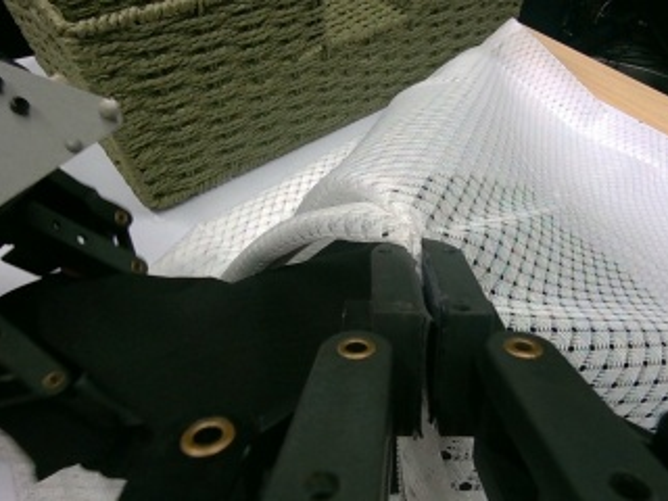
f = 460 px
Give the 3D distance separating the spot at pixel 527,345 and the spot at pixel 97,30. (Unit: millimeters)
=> 246
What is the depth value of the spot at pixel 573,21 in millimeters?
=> 1706
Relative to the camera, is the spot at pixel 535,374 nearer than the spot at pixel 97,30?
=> Yes
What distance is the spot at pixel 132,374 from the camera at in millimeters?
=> 162
